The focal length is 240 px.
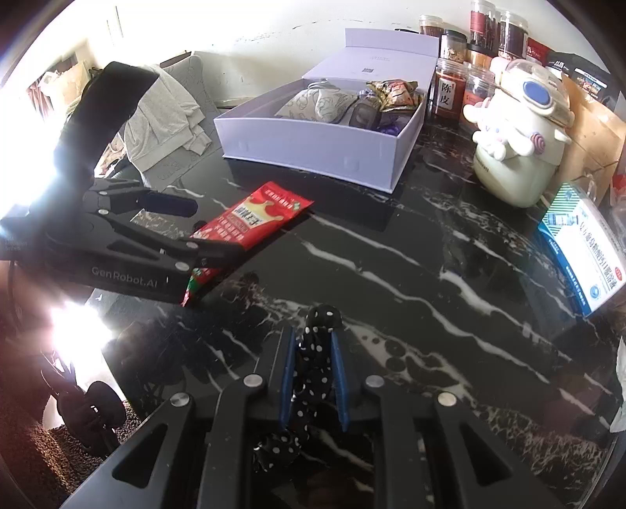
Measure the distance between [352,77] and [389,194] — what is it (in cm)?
27.0

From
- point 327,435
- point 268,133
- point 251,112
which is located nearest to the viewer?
point 327,435

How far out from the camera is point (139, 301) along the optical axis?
17.2 cm

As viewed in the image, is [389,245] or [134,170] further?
[134,170]

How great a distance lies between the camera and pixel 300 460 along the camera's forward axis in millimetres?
104

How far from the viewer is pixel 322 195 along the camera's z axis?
0.219 m

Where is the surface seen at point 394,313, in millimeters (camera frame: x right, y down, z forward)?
(54, 28, 150)

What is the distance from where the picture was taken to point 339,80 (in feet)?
1.038

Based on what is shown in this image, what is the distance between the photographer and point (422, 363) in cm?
12.9

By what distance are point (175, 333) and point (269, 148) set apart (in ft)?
0.691

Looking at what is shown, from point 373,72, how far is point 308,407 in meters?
0.472

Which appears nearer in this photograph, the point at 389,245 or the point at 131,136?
the point at 389,245

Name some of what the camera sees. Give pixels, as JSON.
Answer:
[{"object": "black polka-dot band", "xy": [313, 368]}]

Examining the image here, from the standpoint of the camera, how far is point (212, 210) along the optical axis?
225mm

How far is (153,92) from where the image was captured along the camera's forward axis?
1.797 feet

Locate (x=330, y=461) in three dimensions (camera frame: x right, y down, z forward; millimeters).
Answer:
(10, 106, 103)

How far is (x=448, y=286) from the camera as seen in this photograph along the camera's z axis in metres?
0.156

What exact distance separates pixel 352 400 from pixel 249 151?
282 mm
